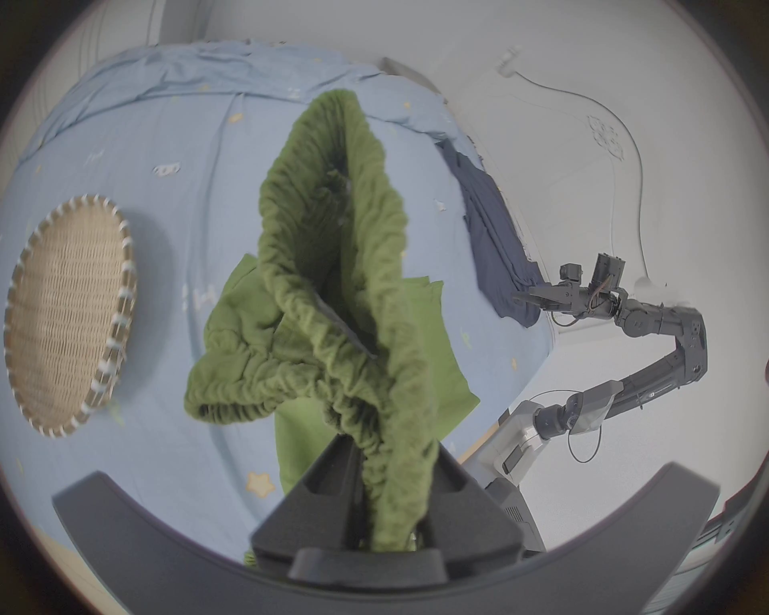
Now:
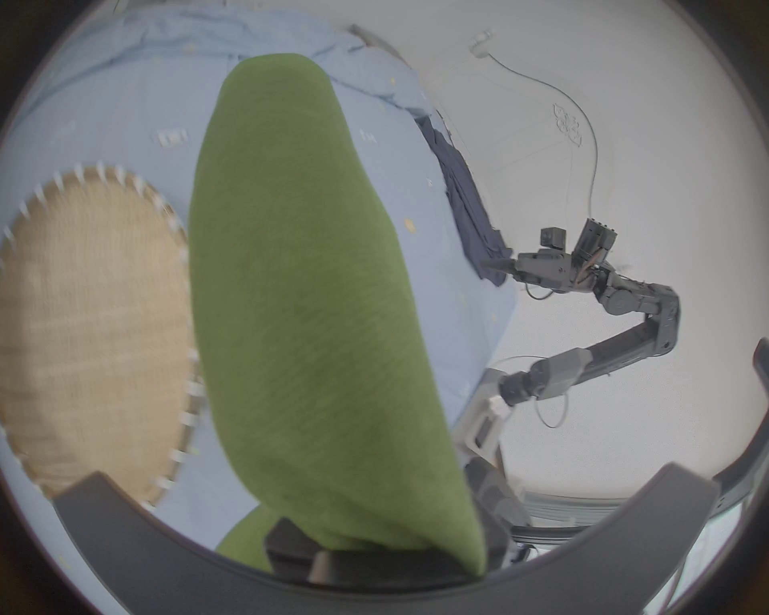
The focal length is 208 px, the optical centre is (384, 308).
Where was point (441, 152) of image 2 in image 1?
[464, 176]
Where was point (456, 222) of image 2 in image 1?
[473, 249]
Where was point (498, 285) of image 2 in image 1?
[527, 324]
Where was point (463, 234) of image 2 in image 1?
[479, 263]
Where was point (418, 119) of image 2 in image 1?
[439, 142]
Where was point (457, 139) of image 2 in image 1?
[490, 164]
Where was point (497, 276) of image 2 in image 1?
[526, 313]
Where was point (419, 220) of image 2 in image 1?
[416, 244]
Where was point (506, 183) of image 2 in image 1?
[543, 209]
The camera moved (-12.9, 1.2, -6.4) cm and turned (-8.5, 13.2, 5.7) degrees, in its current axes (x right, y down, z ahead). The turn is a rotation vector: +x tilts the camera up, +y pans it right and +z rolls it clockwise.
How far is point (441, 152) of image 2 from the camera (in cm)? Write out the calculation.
Same point in image 1: (464, 176)
Lens distortion: too large to triangulate
Depth ≈ 66.2 cm
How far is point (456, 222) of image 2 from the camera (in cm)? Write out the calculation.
Same point in image 1: (473, 249)
Lens distortion: small
Without the rotation = (473, 249) rotated by (8.5, -13.2, -5.7) degrees = (416, 213)
Disparity in x = 416 - 456 = -40 px
Pixels from centre = 416 - 384 = 32 px
Depth = (focal length × move right - pixels from centre × move ahead) / disparity = (208 × (-12.9) - 32 × (-6.4)) / (-40) = (-2683.2 - (-204.8)) / (-40) = -2478.4 / (-40) = 62.0 cm
